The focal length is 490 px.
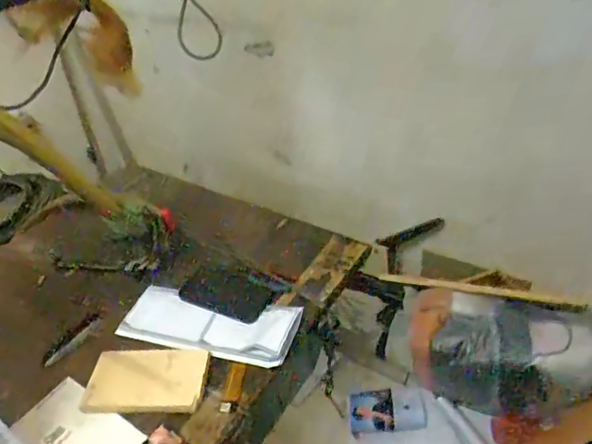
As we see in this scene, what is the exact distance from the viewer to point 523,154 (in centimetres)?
129.5

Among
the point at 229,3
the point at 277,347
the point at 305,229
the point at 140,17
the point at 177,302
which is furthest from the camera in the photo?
the point at 140,17

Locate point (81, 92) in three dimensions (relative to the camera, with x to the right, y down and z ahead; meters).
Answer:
(-0.636, -0.383, 1.453)

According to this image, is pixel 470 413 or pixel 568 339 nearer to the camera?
pixel 568 339

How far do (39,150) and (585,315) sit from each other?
1.064 metres

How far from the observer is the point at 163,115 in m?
1.532

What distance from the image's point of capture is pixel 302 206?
5.471 ft

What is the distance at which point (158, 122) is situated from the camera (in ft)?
5.129

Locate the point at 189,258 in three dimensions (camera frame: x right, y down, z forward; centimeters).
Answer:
(-20.1, 6.8, 92.7)

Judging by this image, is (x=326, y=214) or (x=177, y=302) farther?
(x=326, y=214)

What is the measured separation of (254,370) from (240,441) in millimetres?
101

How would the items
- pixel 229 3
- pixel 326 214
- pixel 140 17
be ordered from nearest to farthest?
pixel 229 3, pixel 140 17, pixel 326 214

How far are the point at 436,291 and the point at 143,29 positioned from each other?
1023 mm

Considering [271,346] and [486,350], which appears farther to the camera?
[486,350]

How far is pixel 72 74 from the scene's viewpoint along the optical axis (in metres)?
1.411

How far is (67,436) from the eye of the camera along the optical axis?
703mm

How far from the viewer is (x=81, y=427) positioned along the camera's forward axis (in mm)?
710

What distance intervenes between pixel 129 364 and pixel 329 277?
0.366 m

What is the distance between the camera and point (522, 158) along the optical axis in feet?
4.301

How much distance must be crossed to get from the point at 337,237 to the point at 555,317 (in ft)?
1.670

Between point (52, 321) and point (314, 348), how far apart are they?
0.471 metres

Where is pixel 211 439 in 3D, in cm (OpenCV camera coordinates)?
(-12.2, 31.2, 70.3)

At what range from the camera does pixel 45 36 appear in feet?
4.448
